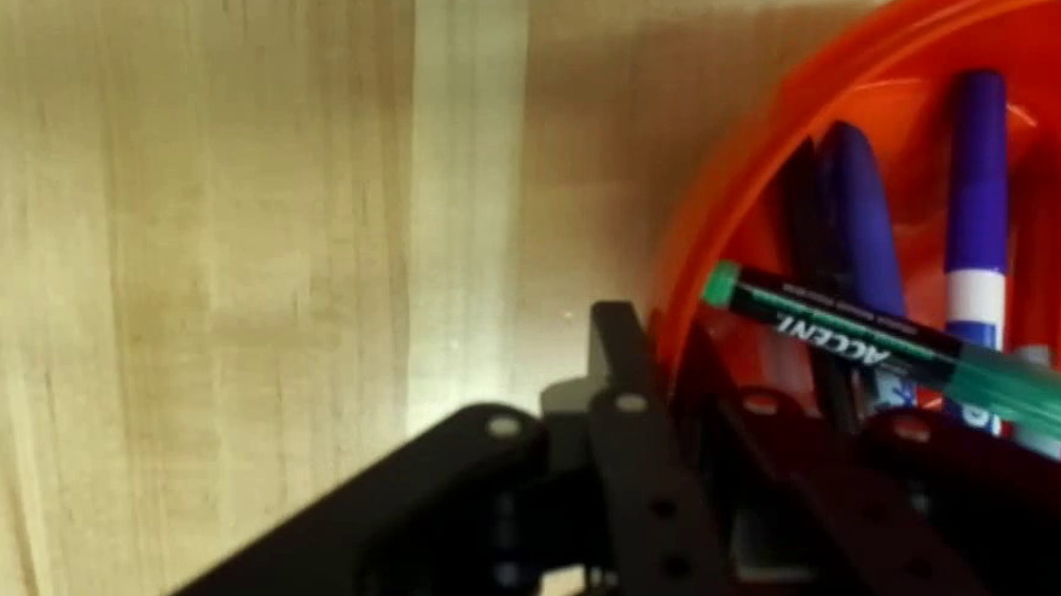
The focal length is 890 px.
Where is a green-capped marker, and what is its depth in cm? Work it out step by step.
Position in the image: (838, 334)
Edges: (978, 408), (998, 350)
Span in pixels = √((998 - 978)² + (408 - 350)²) = 61 px
Physical span ≈ 1.1 cm
Distance = focal length · physical span / span in pixels = 890 · 1.1 / 61 = 16.0 cm
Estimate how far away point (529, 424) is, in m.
0.120
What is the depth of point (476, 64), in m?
0.213
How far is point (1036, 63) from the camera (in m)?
0.171
